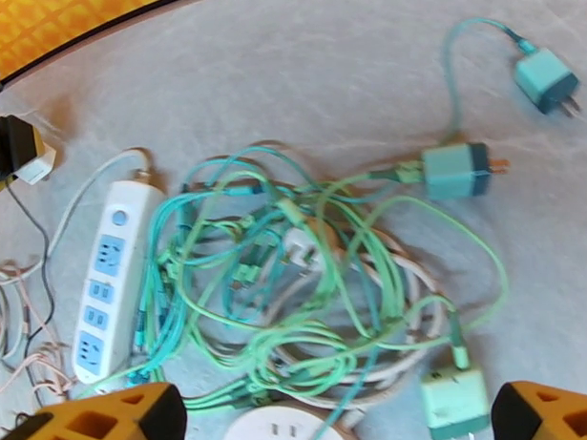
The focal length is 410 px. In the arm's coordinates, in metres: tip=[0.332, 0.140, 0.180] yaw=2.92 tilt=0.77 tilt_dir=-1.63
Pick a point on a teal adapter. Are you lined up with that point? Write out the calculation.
Teal adapter: pixel (456, 170)
Where the gripper would land if it went straight down: (385, 340)
Error right in the picture ≈ 0.052 m
Error up in the picture ≈ 0.108 m
Picture right, in the arm's axes = (cos(yaw), sin(yaw)) = (cos(2.92), sin(2.92)) = (-0.976, 0.220)
Picture up, in the arm's axes = (-sin(yaw), cos(yaw)) = (-0.220, -0.976)
Move = error right · picture right + error up · picture up = 0.052 · (-0.976, 0.220) + 0.108 · (-0.220, -0.976) = (-0.075, -0.094) m
New position = tip + move = (0.332, 0.140) + (-0.075, -0.094) = (0.257, 0.046) m
Distance to move = √((-0.075)² + (-0.094)²) = 0.120 m
Lined up (within 0.02 m)? 0.120 ≥ 0.02, so no
